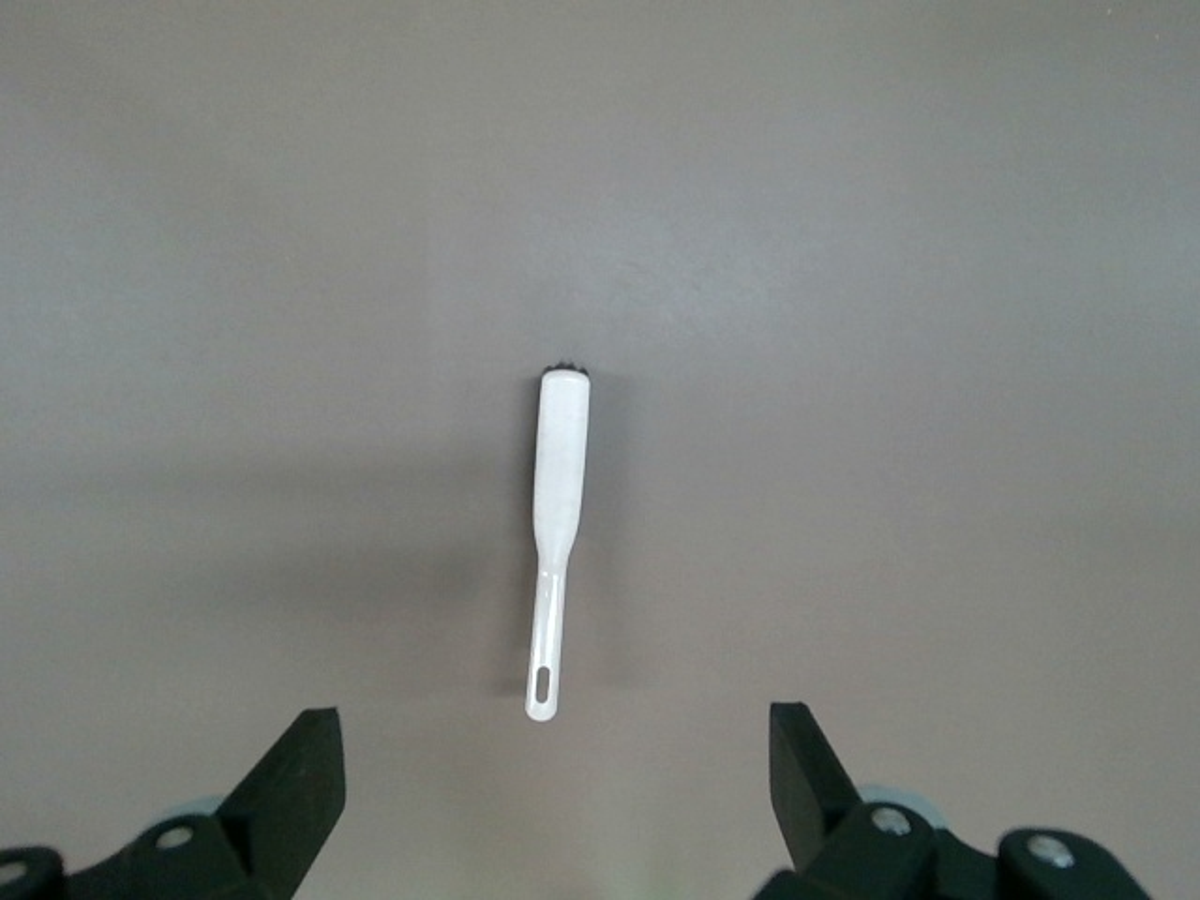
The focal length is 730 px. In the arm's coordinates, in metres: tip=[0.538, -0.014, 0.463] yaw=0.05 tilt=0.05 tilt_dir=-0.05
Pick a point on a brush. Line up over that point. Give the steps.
Brush: at (561, 471)
Where the gripper would land: (561, 465)
Gap right in the picture ≈ 0.000 m
Gap up in the picture ≈ -0.005 m
Picture right, in the arm's axes = (cos(yaw), sin(yaw)) = (cos(0.05), sin(0.05)) = (0.999, 0.050)
Picture up, in the arm's axes = (-sin(yaw), cos(yaw)) = (-0.050, 0.999)
Move = gap right * picture right + gap up * picture up = 0.000 * (0.999, 0.050) + (-0.005) * (-0.050, 0.999) = (0.000, -0.005) m
Target = tip + move = (0.538, -0.014) + (0.000, -0.005) = (0.538, -0.019) m
Length of the move = sqrt(0.000^2 + (-0.005)^2) = 0.005 m
Lined up to begin with (within 0.02 m)? 0.005 < 0.02, so yes
